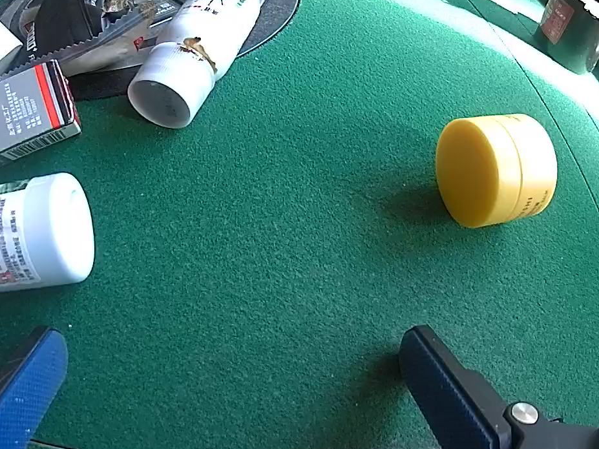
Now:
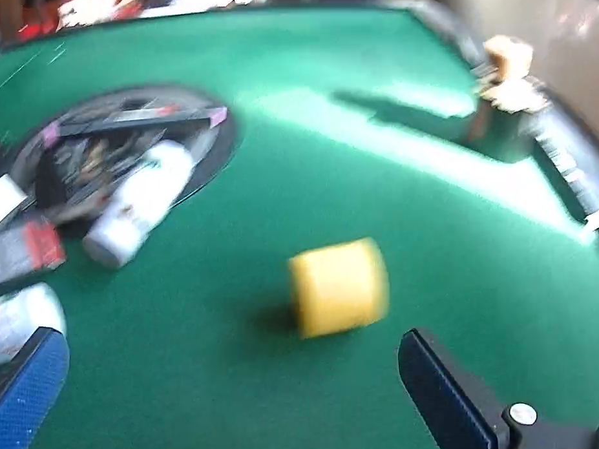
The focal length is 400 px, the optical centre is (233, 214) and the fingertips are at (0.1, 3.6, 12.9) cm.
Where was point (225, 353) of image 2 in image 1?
[356, 246]
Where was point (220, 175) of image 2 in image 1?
[287, 29]
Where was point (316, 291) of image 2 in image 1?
[496, 164]
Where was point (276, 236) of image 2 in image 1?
[380, 102]
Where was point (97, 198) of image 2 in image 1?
[134, 39]
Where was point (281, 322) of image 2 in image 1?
[419, 209]
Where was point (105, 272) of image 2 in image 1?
[157, 135]
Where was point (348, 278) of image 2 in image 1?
[529, 152]
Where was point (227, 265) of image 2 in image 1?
[330, 132]
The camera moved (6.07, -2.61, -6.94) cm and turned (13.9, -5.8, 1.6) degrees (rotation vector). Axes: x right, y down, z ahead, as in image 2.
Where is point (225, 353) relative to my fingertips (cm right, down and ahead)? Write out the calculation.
In image 1: (356, 246)
Lens distortion: small
With the camera's turn undone = (356, 246) rotated by (-13.9, 5.8, -1.6) degrees = (412, 347)
Parallax in x = 412 - 225 = 187 px
Pixels from centre = 412 - 233 = 179 px
Depth = (focal length · move right - pixels from centre · move ahead) / parallax = (400 · 6.07 - 179 · (-6.94)) / 187 = (2428 - (-1242.26)) / 187 = 3670.26 / 187 = 19.6 cm
Right of the camera ≈ -0.4 cm
Down from the camera ≈ 7.2 cm
Offset = (right, down, depth) - fingertips = (-0.4, 7.2, 19.6) - (0.1, 3.6, 12.9) = (-0.5, 3.6, 6.7) cm
Would the fingertips close on that exact spot? no
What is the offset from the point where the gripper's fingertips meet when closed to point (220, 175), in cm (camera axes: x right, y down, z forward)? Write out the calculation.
In image 1: (287, 29)
Lens distortion: large, but it has little effect on this depth
With the camera's turn undone = (287, 29) rotated by (-13.9, 5.8, -1.6) degrees = (320, 133)
Parallax in x = 320 - 220 = 100 px
Pixels from centre = 320 - 233 = 87 px
Depth = (focal length · move right - pixels from centre · move ahead) / parallax = (400 · 6.07 - 87 · (-6.94)) / 100 = (2428 - (-603.78)) / 100 = 3031.78 / 100 = 30.3 cm
Right of the camera = (x - centre x) · depth / focal length = (220 - 233) · 30.3 / 400 = -1.0 cm
Down from the camera = (y - centre y) · depth / focal length = (175 - 214) · 30.3 / 400 = -3.0 cm
Offset = (right, down, depth) - fingertips = (-1.0, -3.0, 30.3) - (0.1, 3.6, 12.9) = (-1.1, -6.6, 17.4) cm
Would the fingertips close on that exact spot? no
